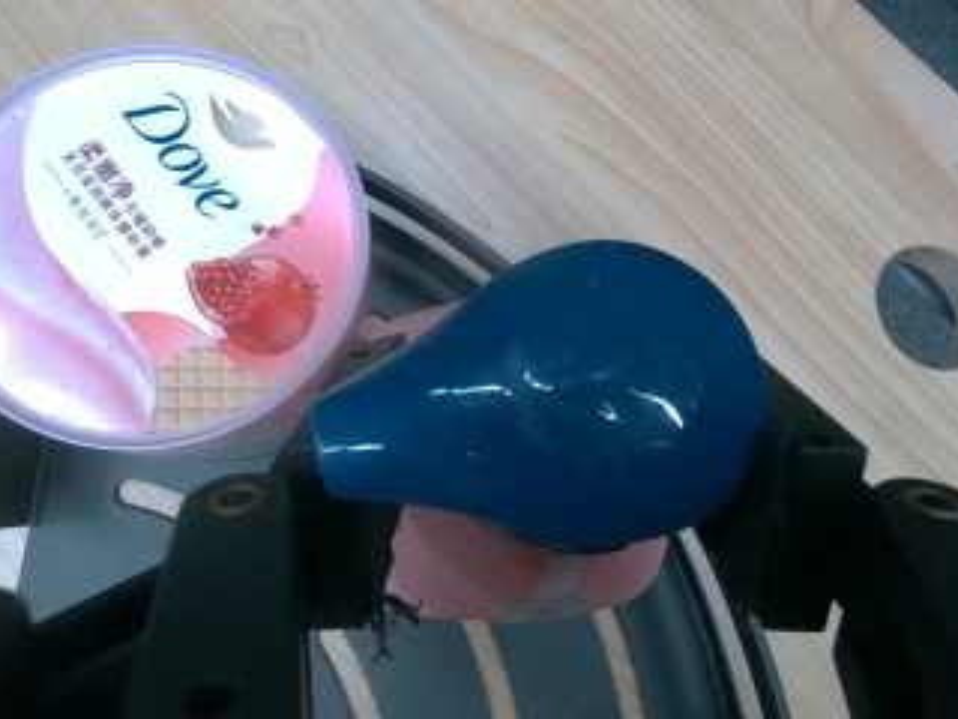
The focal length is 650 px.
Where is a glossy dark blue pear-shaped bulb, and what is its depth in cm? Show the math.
Location: (561, 420)
Endpoints: (322, 463), (754, 355)
Size in pixels = √((754 − 322)² + (463 − 355)²) = 445 px
Actual size ≈ 5.2 cm
Distance from the camera = focal length × actual size ÷ size in pixels = 650 × 5.2 ÷ 445 = 7.6 cm
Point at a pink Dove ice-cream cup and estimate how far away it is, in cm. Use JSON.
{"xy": [145, 220], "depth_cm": 14.4}
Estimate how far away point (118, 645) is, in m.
0.065
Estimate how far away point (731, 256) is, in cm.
24.1
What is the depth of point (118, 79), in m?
0.150
